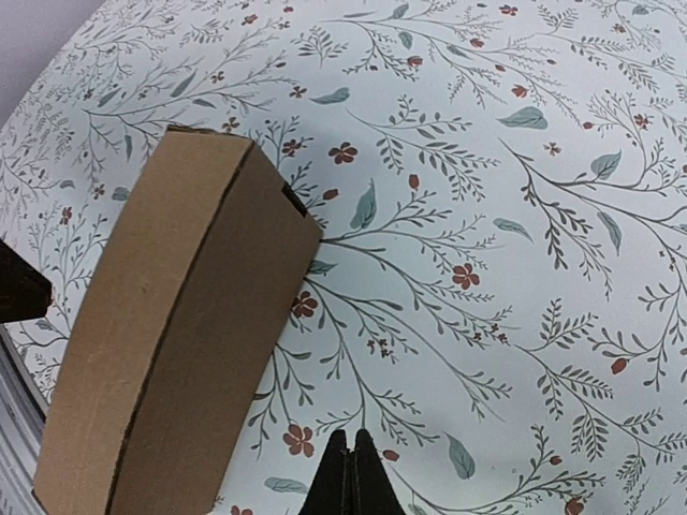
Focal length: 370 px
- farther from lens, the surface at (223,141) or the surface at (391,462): surface at (391,462)
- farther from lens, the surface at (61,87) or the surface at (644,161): surface at (61,87)
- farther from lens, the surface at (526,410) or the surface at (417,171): surface at (417,171)
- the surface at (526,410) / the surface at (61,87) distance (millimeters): 588
